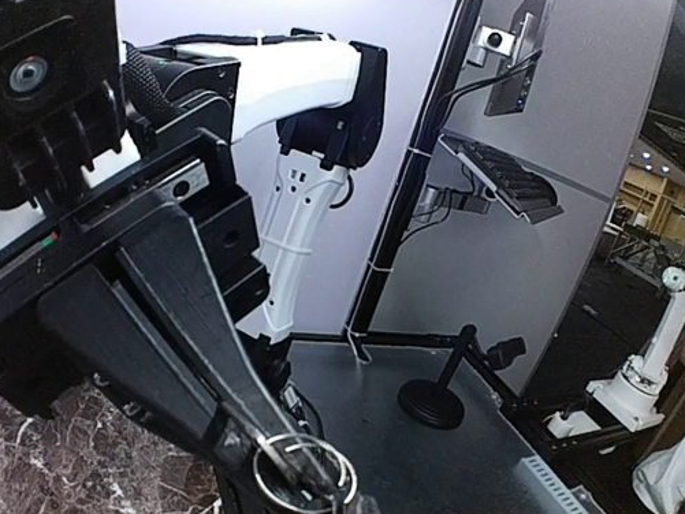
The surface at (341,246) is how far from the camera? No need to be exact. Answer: 30 in
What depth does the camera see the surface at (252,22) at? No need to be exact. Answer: 22 in
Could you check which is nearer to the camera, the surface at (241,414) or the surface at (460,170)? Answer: the surface at (241,414)
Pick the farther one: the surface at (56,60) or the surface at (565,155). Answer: the surface at (565,155)
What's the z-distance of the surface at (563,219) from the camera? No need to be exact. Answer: 48 in
